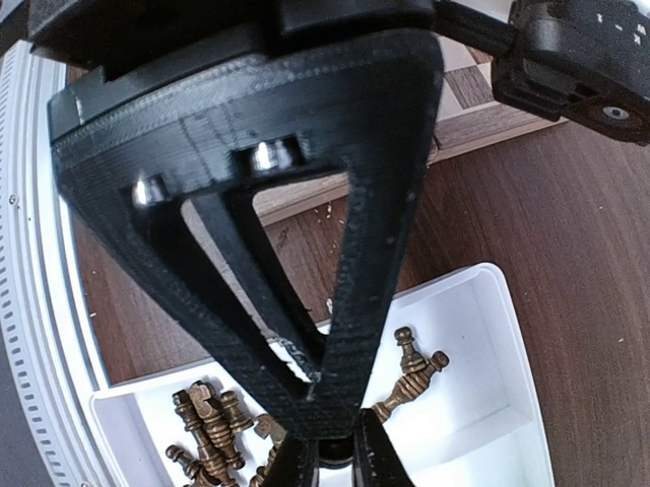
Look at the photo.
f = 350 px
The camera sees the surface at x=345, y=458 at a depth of 3 inches.
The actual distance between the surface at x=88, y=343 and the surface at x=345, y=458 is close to 9 inches.
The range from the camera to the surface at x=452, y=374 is 8 inches.
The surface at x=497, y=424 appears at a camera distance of 7 inches.
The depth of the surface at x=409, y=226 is 2 inches.
